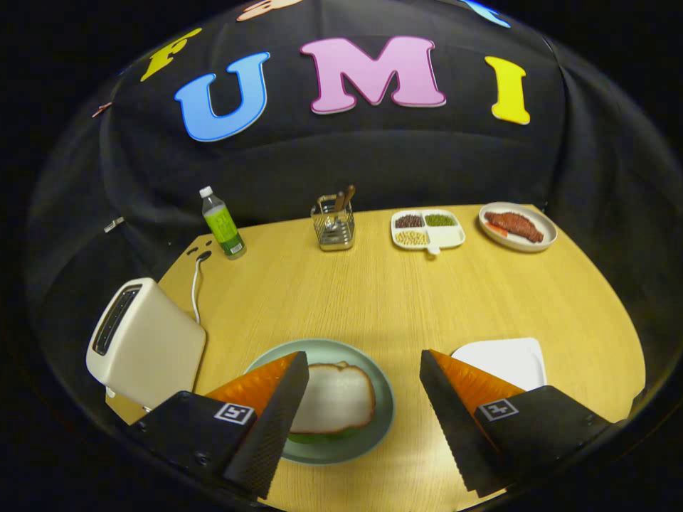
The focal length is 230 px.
Less than 30 in between the lens and the spot at column 403, row 299?
=> yes
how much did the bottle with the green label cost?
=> can't tell from the photo
how far away is the plate at column 383, row 409 from the camera in this shot
Roughly is fine.
=> 8 in
Which one's further back, the spot at column 451, row 207 or the bread slice at column 335, row 398?
=> the spot at column 451, row 207
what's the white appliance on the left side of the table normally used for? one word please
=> toasting
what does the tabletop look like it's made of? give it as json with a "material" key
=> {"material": "wood"}
Which is nearer in depth, the greens at column 317, row 436 or the spot at column 323, row 134?
=> the greens at column 317, row 436
